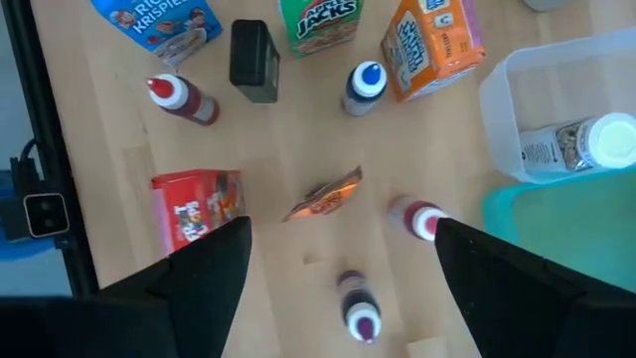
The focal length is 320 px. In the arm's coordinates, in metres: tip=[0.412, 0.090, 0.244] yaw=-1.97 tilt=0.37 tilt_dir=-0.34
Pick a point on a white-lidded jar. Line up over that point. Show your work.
White-lidded jar: pixel (590, 143)
Spot straight below the gripper: (333, 199)
Offset right in the image ≈ 0.204 m
Offset up in the image ≈ 0.046 m
Image right, in the arm's axes = (cos(yaw), sin(yaw)) = (cos(-1.97), sin(-1.97)) = (-0.389, -0.921)
Image up, in the arm's axes = (-sin(yaw), cos(yaw)) = (0.921, -0.389)
Move = offset right × image right + offset up × image up = 0.204 × (-0.389, -0.921) + 0.046 × (0.921, -0.389) = (-0.037, -0.206) m
Goal = tip + move = (0.412, 0.090) + (-0.037, -0.206) = (0.375, -0.116) m
Distance to move = √((-0.037)² + (-0.206)²) = 0.209 m
Lined up already (within 0.02 m)? 0.209 ≥ 0.02, so no
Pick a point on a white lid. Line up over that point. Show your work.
White lid: pixel (370, 73)
Spot straight below the gripper: (333, 199)
Offset right in the image ≈ 0.030 m
Offset up in the image ≈ 0.105 m
Image right, in the arm's axes = (cos(yaw), sin(yaw)) = (cos(-1.97), sin(-1.97)) = (-0.389, -0.921)
Image up, in the arm's axes = (-sin(yaw), cos(yaw)) = (0.921, -0.389)
Move = offset right × image right + offset up × image up = 0.030 × (-0.389, -0.921) + 0.105 × (0.921, -0.389) = (0.085, -0.068) m
Goal = tip + move = (0.412, 0.090) + (0.085, -0.068) = (0.497, 0.022) m
Distance to move = √(0.085² + (-0.068)²) = 0.109 m
Lined up already (within 0.02 m)? 0.109 ≥ 0.02, so no
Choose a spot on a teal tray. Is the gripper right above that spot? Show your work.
Teal tray: pixel (566, 220)
Spot straight below the gripper: (333, 199)
Offset right in the image ≈ 0.268 m
Offset up in the image ≈ -0.029 m
Image right, in the arm's axes = (cos(yaw), sin(yaw)) = (cos(-1.97), sin(-1.97)) = (-0.389, -0.921)
Image up, in the arm's axes = (-sin(yaw), cos(yaw)) = (0.921, -0.389)
Move = offset right × image right + offset up × image up = 0.268 × (-0.389, -0.921) + (-0.029) × (0.921, -0.389) = (-0.131, -0.236) m
Goal = tip + move = (0.412, 0.090) + (-0.131, -0.236) = (0.281, -0.146) m
Distance to move = √((-0.131)² + (-0.236)²) = 0.270 m
Lined up (within 0.02 m)? 0.270 ≥ 0.02, so no
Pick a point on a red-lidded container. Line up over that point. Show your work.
Red-lidded container: pixel (415, 214)
Spot straight below the gripper: (333, 199)
Offset right in the image ≈ 0.071 m
Offset up in the image ≈ -0.012 m
Image right, in the arm's axes = (cos(yaw), sin(yaw)) = (cos(-1.97), sin(-1.97)) = (-0.389, -0.921)
Image up, in the arm's axes = (-sin(yaw), cos(yaw)) = (0.921, -0.389)
Move = offset right × image right + offset up × image up = 0.071 × (-0.389, -0.921) + (-0.012) × (0.921, -0.389) = (-0.039, -0.061) m
Goal = tip + move = (0.412, 0.090) + (-0.039, -0.061) = (0.373, 0.029) m
Distance to move = √((-0.039)² + (-0.061)²) = 0.072 m
Lined up already (within 0.02 m)? 0.072 ≥ 0.02, so no
